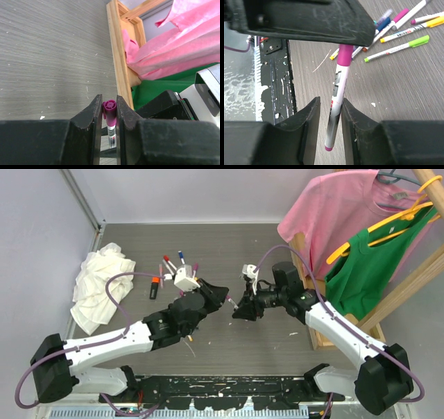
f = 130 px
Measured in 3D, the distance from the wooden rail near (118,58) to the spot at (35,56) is 0.302m.
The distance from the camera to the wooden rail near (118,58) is 0.533m.
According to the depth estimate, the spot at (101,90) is 0.465m from the camera.
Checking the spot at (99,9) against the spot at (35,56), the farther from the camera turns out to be the spot at (99,9).
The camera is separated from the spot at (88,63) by 0.440m.
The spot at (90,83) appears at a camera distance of 0.432m.
